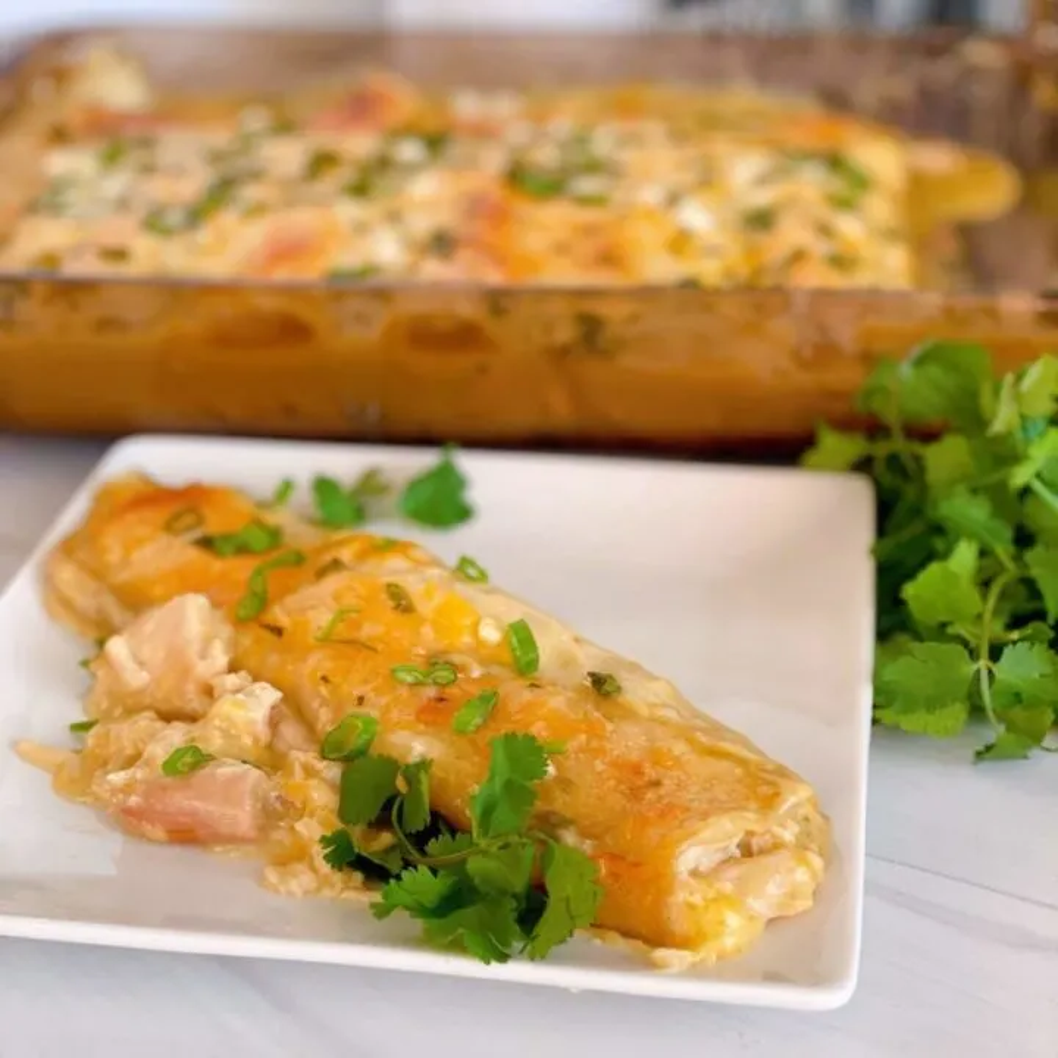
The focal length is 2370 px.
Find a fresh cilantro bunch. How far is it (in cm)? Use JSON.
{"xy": [475, 866], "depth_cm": 46.8}
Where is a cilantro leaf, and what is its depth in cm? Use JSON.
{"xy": [566, 898], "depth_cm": 46.2}
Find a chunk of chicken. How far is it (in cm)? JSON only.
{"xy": [199, 805], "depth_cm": 50.2}
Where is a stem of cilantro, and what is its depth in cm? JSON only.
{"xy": [988, 644], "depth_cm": 53.7}
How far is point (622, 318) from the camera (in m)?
0.62
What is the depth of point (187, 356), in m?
0.64
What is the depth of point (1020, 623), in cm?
55.4
